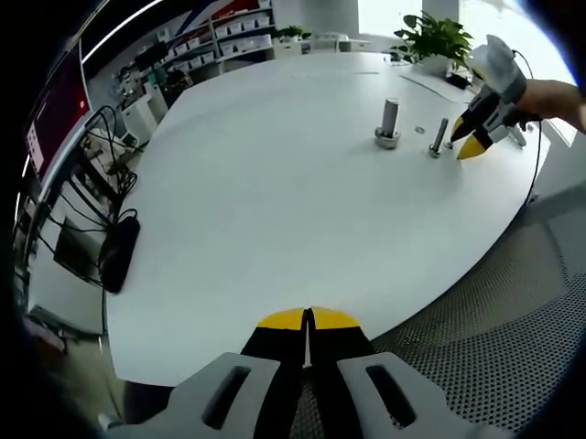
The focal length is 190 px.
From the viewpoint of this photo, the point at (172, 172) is 10.3 in away.
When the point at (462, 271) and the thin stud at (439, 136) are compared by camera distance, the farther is the thin stud at (439, 136).
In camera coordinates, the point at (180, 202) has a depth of 8.6 in.
